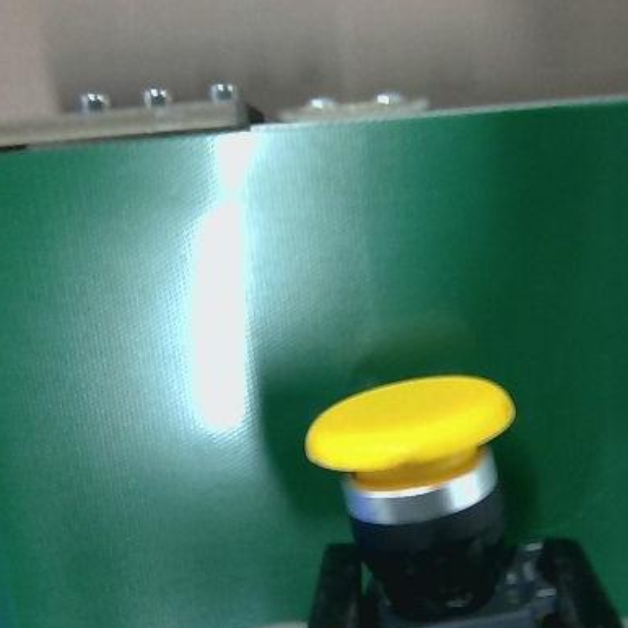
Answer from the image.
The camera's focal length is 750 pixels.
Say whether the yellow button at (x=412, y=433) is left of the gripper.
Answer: Yep.
